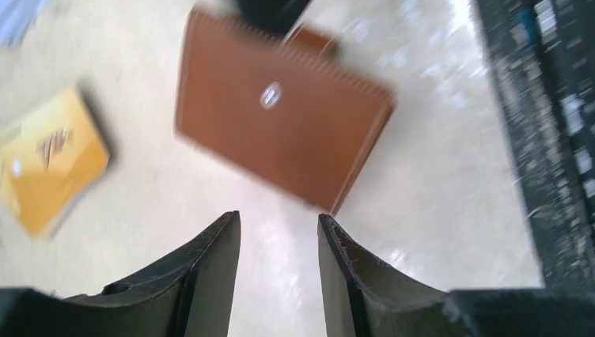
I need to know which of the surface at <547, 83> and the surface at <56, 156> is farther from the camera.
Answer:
It's the surface at <56, 156>.
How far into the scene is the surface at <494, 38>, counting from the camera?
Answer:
Depth: 6.5 inches.
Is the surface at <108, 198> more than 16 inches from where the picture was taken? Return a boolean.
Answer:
false
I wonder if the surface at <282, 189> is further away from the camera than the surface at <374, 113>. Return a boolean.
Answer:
true
